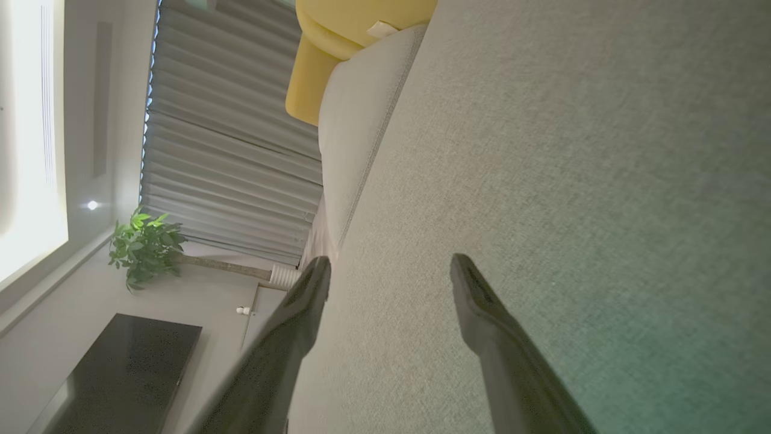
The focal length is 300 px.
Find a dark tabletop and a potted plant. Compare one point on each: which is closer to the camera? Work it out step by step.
Dark tabletop: pixel (127, 367), depth ≈ 224.5 cm
Potted plant: pixel (144, 246), depth ≈ 296.1 cm
Compare the depths: 224.5 < 296.1
Closer to the camera: dark tabletop
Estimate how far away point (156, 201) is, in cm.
366.3
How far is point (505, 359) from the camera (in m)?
0.07
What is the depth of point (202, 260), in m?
3.45
